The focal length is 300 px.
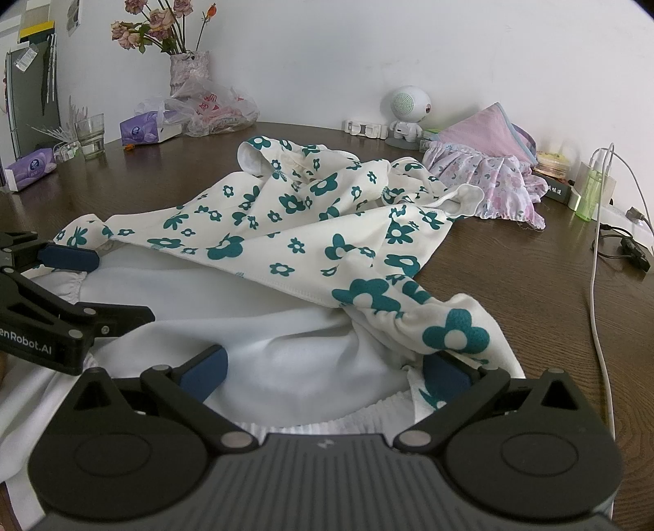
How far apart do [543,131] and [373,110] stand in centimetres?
36.2

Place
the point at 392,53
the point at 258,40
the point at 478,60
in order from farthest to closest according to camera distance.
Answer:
1. the point at 258,40
2. the point at 392,53
3. the point at 478,60

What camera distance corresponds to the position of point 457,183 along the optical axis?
12.58 inches

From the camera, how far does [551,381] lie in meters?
0.065

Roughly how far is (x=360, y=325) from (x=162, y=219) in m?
0.205

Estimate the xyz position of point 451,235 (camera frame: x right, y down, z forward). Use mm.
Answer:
(106, -39, 259)

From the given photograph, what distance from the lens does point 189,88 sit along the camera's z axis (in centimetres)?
58.2

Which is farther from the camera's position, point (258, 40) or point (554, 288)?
point (258, 40)

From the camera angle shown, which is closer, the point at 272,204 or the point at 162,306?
the point at 162,306

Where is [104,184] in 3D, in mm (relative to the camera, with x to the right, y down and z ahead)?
(-368, -148, 352)

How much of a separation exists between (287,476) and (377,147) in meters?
0.553

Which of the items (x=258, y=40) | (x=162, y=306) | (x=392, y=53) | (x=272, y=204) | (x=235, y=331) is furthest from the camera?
(x=258, y=40)

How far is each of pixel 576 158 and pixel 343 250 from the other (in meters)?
0.559

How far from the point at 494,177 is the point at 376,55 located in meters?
0.426

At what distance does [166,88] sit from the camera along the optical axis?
2.333 ft

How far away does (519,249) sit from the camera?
0.251 metres

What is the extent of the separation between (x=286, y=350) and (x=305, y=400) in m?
0.023

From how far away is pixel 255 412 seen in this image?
111 millimetres

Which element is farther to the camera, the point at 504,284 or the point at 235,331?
the point at 504,284

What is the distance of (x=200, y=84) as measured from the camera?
23.87 inches

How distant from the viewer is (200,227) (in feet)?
0.755

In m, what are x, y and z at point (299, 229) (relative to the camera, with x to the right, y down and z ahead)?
(-0.023, -0.030, 0.187)

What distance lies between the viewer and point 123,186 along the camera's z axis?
1.111ft
